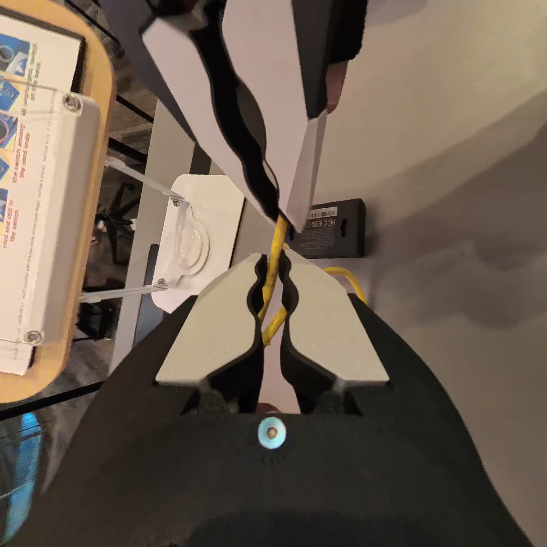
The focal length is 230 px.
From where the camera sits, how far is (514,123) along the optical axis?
17.5 cm

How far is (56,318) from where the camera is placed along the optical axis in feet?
0.65

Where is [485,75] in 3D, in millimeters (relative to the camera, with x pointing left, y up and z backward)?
(-171, 161, -186)

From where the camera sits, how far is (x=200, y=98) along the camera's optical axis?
95mm

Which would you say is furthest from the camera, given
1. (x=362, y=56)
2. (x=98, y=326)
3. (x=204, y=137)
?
(x=98, y=326)

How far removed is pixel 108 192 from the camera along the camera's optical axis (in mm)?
2109

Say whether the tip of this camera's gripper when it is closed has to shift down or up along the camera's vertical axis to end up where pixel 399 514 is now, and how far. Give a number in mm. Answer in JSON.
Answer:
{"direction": "down", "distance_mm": 51}

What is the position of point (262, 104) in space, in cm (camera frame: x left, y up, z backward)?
(0.4, 6.2, -8.4)

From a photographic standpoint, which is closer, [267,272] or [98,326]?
[267,272]

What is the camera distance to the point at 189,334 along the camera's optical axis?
7.6 centimetres

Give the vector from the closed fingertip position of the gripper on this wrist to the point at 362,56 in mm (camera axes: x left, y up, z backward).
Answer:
(-92, 215, -96)

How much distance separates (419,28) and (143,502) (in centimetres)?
35.3

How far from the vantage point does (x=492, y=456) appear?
172mm

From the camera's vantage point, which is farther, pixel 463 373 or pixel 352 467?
pixel 463 373

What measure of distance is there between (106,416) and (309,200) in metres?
0.11

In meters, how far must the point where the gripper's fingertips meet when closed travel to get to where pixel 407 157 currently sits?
0.17

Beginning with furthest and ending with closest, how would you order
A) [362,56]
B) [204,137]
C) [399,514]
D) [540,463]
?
[362,56], [540,463], [204,137], [399,514]

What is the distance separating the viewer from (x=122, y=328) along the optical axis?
458 mm

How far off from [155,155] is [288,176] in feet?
1.44

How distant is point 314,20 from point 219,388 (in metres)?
0.10

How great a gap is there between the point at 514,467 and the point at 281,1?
0.962 ft

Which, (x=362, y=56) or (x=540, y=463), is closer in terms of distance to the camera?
(x=540, y=463)

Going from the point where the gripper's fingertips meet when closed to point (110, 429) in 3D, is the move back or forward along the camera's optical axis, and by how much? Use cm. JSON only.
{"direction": "back", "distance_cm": 9.0}

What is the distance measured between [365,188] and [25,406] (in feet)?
6.11

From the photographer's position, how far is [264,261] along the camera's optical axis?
120mm

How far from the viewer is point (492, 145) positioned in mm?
182

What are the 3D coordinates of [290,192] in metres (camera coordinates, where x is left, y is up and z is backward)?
(-0.008, 0.038, -0.107)
